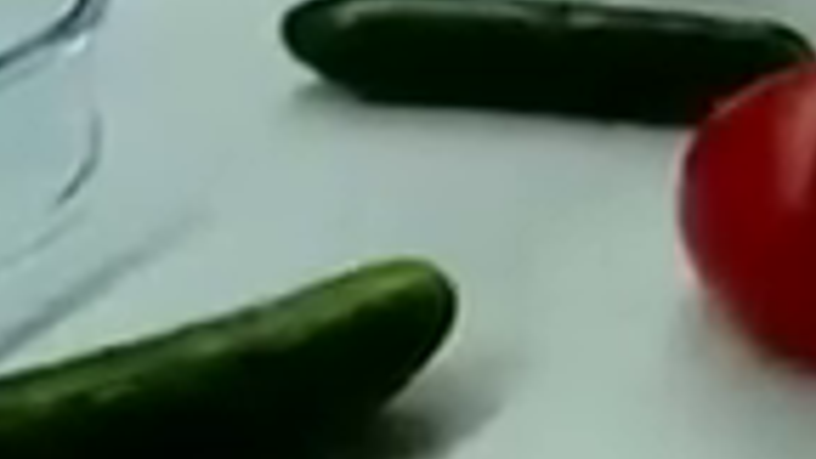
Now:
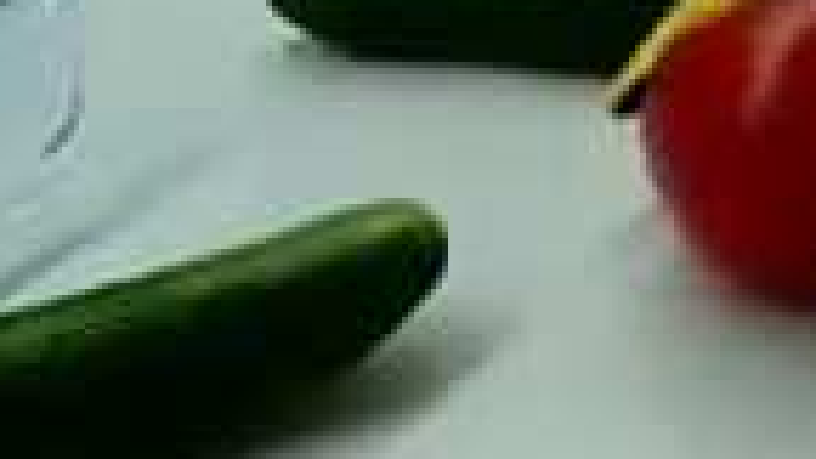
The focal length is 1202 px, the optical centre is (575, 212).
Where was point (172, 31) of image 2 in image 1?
[188, 72]
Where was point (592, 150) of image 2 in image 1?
[605, 198]
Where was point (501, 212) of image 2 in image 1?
[513, 264]
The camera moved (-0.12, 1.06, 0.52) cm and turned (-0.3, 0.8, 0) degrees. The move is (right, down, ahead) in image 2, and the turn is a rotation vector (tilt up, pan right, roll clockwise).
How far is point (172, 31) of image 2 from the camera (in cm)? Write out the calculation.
Same point in image 1: (188, 72)
Lens distortion: too large to triangulate
Estimated depth ≈ 37.8 cm
